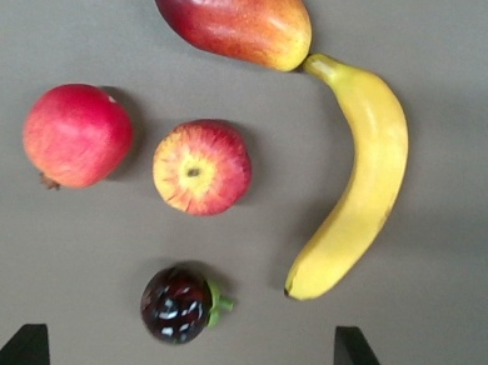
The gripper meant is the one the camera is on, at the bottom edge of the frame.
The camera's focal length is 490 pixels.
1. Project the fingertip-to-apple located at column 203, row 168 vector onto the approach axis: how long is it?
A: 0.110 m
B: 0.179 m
B: 0.179 m
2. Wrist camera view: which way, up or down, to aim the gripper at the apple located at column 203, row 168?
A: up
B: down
A: up
